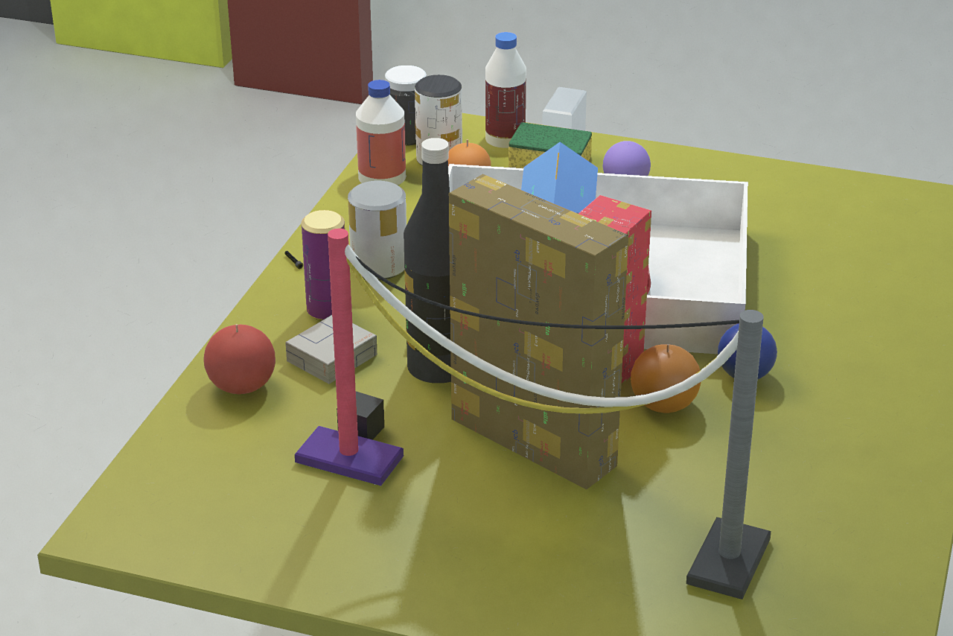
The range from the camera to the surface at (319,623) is 1.89 m.
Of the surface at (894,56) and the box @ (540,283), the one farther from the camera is the surface at (894,56).
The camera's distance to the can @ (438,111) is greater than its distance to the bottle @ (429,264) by 0.47 m.
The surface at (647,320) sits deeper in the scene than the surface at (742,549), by 0.31 m.
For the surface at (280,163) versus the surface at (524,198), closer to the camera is the surface at (524,198).
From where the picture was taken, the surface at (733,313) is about 2.24 m away.
